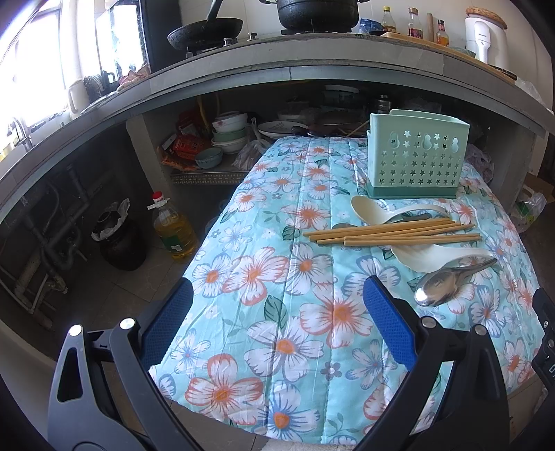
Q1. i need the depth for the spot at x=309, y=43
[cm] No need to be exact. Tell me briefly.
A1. About 33 cm.

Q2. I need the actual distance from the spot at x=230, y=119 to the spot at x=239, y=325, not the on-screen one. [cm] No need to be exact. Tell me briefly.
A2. It comes to 75 cm.

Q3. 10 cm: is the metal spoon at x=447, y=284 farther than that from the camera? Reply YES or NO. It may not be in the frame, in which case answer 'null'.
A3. YES

